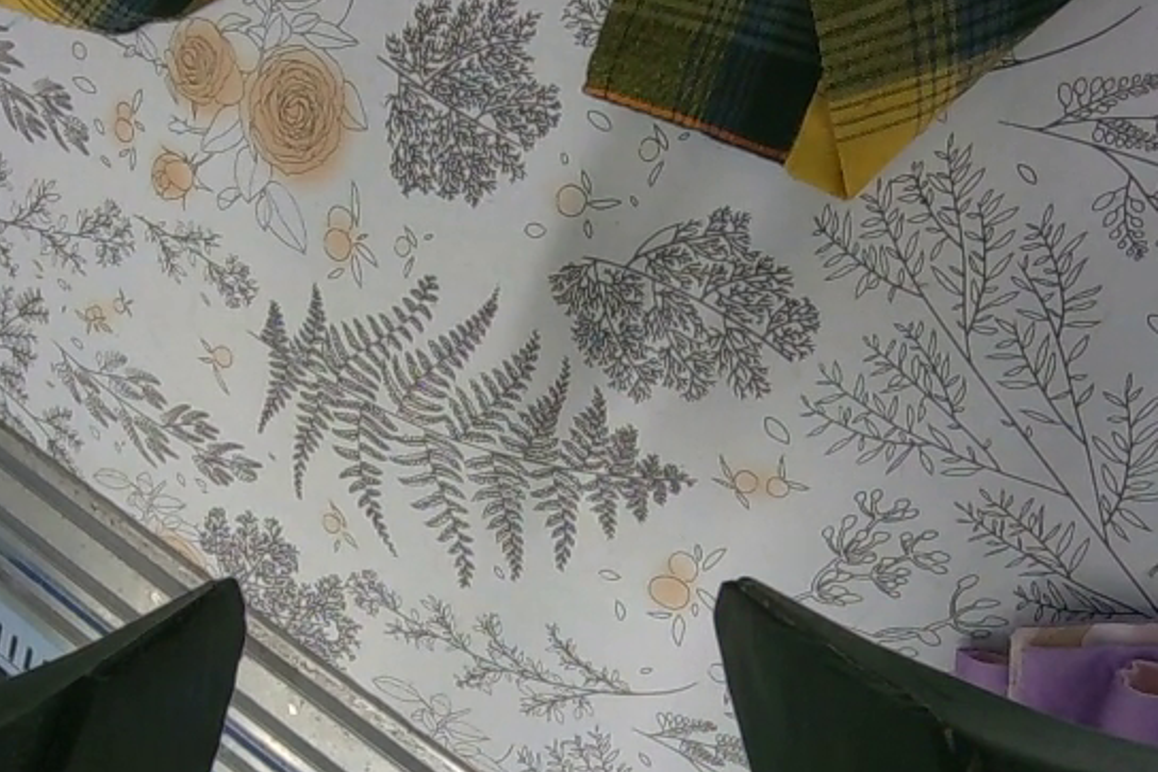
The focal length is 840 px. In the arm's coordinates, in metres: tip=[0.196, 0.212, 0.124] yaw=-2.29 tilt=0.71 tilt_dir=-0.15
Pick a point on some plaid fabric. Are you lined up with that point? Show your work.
Plaid fabric: pixel (809, 62)
Where the gripper would land if lowered vertically: (647, 436)
Error right in the image ≈ 0.038 m
Error up in the image ≈ 0.098 m
Image right, in the arm's axes = (cos(yaw), sin(yaw)) = (cos(-2.29), sin(-2.29)) = (-0.659, -0.752)
Image up, in the arm's axes = (-sin(yaw), cos(yaw)) = (0.752, -0.659)
Move = error right × image right + error up × image up = 0.038 × (-0.659, -0.752) + 0.098 × (0.752, -0.659) = (0.049, -0.093) m
New position = tip + move = (0.196, 0.212) + (0.049, -0.093) = (0.245, 0.119) m
Distance to move = √(0.049² + (-0.093)²) = 0.105 m
Lined up (within 0.02 m)? 0.105 ≥ 0.02, so no
